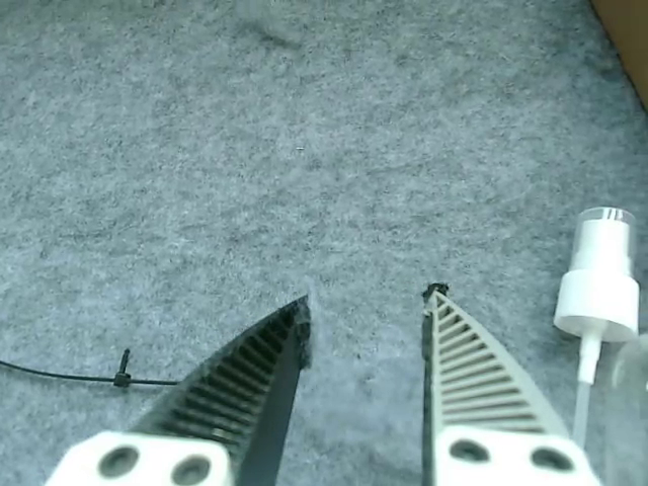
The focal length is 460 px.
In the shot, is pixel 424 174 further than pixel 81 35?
No

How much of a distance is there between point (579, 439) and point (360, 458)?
0.224ft

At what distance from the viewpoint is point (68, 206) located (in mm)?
210

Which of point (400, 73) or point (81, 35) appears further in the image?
point (81, 35)

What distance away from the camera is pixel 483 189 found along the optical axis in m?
0.181

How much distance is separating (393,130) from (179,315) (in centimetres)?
11.8

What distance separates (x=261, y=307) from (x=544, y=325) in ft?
0.334

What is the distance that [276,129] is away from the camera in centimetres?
20.9

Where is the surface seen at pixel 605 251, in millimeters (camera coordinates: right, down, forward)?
(91, 3, 148)

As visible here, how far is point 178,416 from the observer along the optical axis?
85 millimetres

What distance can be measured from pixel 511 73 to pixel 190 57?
0.156m

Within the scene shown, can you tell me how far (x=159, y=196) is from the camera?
0.204 metres

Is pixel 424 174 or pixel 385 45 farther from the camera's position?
pixel 385 45

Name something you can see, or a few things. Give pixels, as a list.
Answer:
- thin black cable (61,376)

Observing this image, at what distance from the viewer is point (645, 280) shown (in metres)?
0.159

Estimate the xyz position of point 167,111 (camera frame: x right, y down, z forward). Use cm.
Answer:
(-7.6, -6.3, 22.3)

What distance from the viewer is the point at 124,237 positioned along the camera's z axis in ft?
0.652

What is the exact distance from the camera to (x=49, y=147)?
0.739 ft
